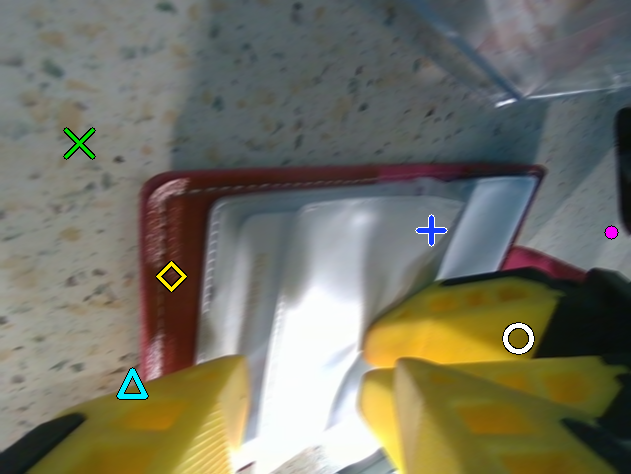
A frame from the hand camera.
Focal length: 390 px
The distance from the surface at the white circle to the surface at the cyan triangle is 11.6 centimetres.
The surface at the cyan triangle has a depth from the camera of 9.0 centimetres.
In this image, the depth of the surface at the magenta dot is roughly 30.1 centimetres.
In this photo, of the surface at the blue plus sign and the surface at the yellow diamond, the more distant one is the surface at the blue plus sign.
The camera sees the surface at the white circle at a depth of 12.6 centimetres.
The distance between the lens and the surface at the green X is 6.1 centimetres.
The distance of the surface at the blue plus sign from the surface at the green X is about 9.9 centimetres.
